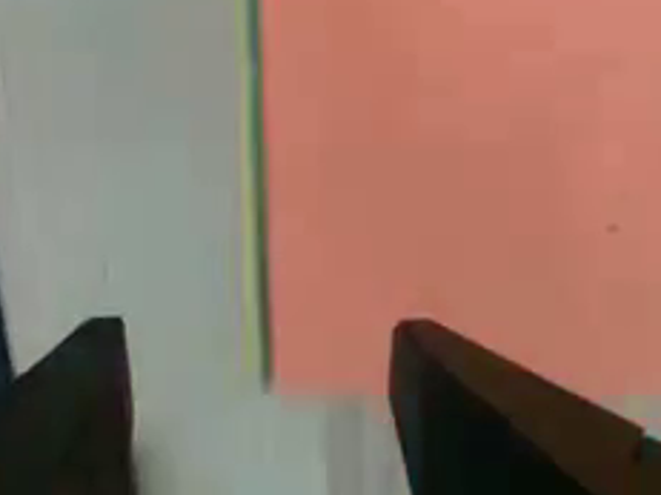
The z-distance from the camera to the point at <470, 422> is 8.7 cm.
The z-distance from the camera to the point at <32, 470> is 6.5 cm.
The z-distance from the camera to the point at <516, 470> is 8.0 cm.
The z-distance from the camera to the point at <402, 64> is 10.8 cm.
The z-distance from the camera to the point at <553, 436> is 7.9 cm.
